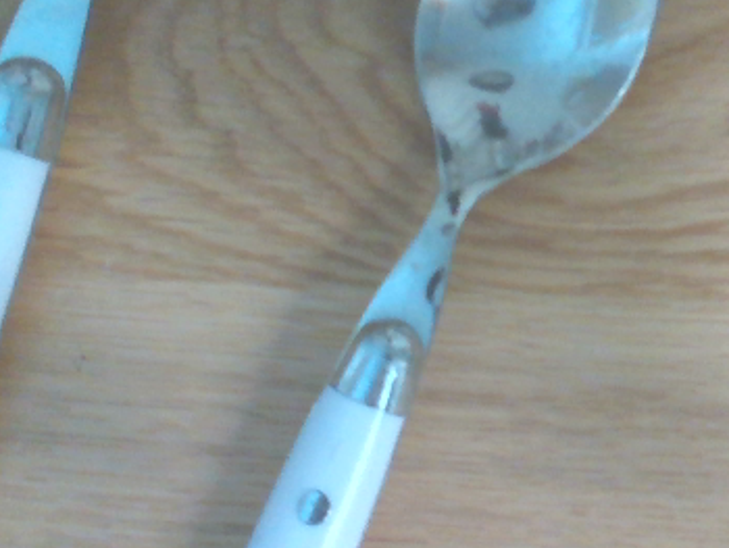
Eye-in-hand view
**Question:** What distance is point (498, 161) from the camera at, in millimeters? A rough figure will do.
**Answer:** 185 millimeters

**Question:** Locate a spoon with one point. Answer skip if you can't see it.
**Answer:** (461, 209)

